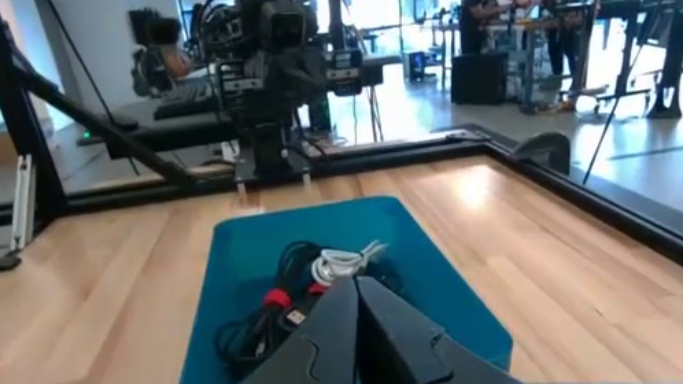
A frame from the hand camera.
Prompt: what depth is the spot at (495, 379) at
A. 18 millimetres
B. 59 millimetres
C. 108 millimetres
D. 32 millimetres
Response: B. 59 millimetres

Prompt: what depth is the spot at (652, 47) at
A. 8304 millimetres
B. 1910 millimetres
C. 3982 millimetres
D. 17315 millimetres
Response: C. 3982 millimetres

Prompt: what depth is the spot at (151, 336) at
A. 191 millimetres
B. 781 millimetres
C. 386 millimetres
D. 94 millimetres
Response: C. 386 millimetres

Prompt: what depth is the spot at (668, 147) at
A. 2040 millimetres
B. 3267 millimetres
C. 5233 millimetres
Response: B. 3267 millimetres

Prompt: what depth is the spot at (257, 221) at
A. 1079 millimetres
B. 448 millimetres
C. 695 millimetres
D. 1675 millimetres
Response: B. 448 millimetres

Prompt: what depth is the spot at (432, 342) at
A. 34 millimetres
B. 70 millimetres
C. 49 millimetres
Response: B. 70 millimetres

